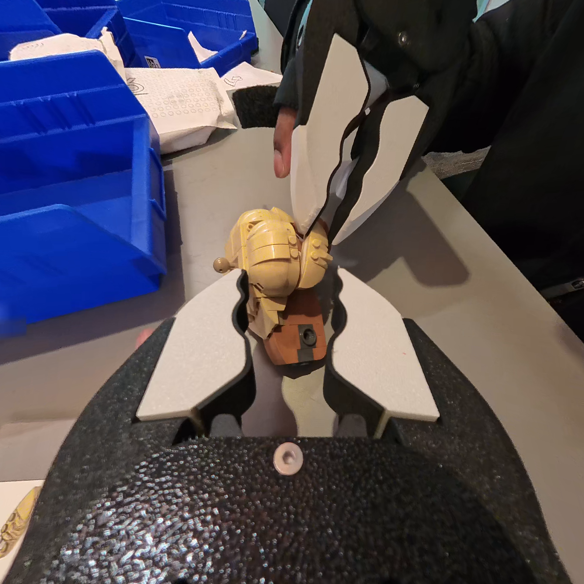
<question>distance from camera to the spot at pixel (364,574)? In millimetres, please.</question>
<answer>36</answer>
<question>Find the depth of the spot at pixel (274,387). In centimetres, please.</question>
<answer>17.2</answer>
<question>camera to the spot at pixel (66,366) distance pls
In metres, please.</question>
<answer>0.183</answer>
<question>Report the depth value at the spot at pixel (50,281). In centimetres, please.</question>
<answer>16.1</answer>
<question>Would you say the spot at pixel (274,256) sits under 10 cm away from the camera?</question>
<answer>Nope</answer>
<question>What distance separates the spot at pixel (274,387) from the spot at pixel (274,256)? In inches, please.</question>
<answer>3.7</answer>
